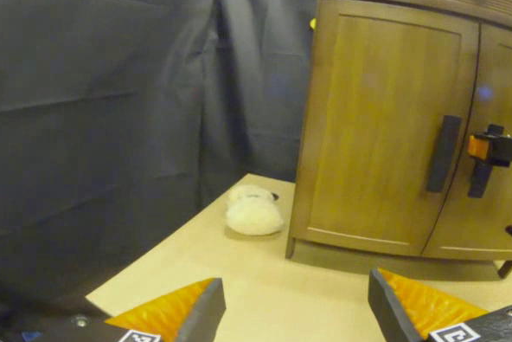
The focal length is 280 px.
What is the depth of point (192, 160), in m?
1.336
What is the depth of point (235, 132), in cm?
144.3
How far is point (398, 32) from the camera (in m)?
0.417
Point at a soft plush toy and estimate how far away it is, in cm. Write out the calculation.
Position in the image: (252, 216)
Edge pixels: (227, 209), (278, 209)
Size in pixels = 278 - 227 = 51 px
Real size ≈ 13.3 cm
Distance = focal length * real size / size in pixels = 280 * 13.3 / 51 = 73.0 cm
